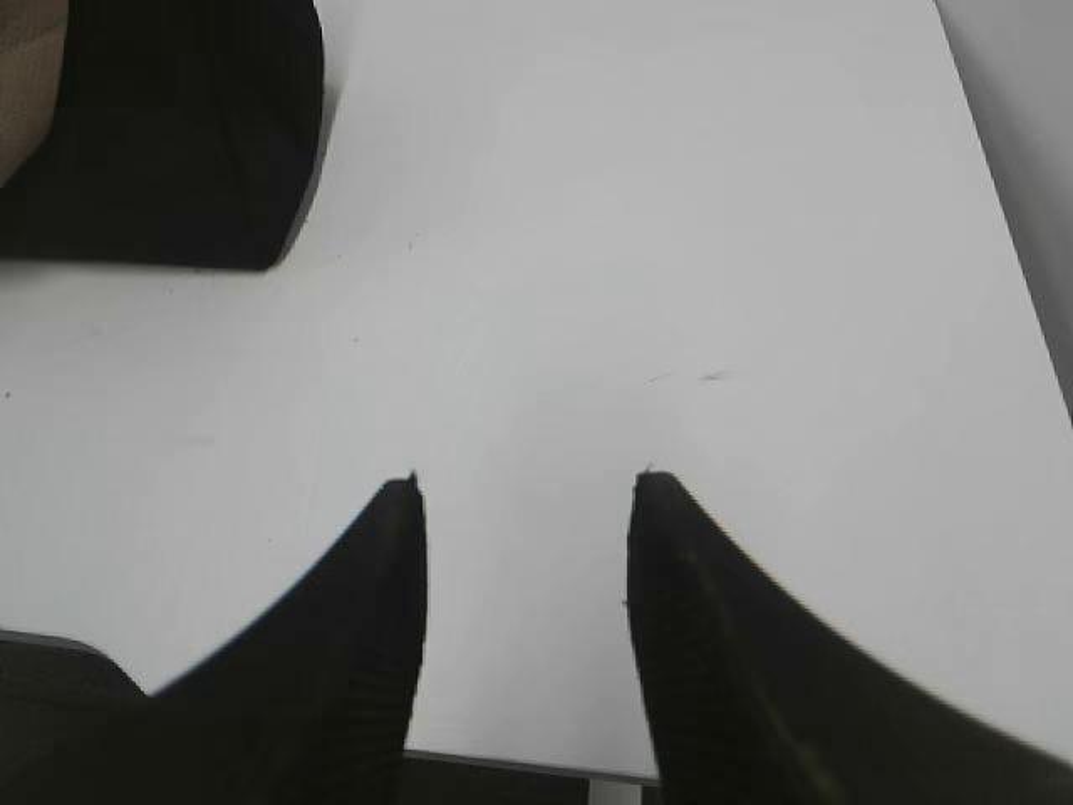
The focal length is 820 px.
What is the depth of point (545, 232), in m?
0.421
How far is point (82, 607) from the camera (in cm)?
30.9
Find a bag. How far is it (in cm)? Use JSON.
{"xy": [170, 136], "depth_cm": 34.9}
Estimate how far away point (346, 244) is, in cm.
41.1
